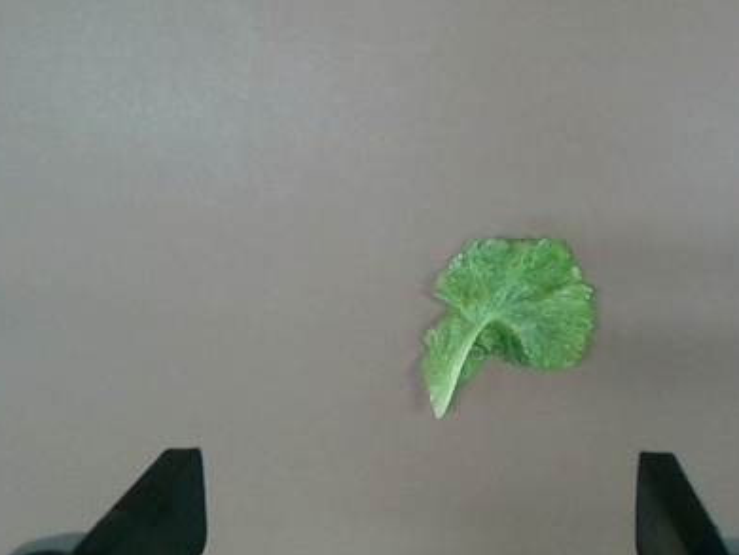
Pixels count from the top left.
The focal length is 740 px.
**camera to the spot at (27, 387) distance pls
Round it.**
It's about 67 cm away.

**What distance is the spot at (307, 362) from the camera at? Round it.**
Approximately 64 cm.

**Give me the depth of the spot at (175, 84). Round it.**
Somewhere near 61 cm.

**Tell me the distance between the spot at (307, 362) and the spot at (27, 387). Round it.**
~24 cm

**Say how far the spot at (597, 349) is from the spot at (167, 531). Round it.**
It's about 52 cm.

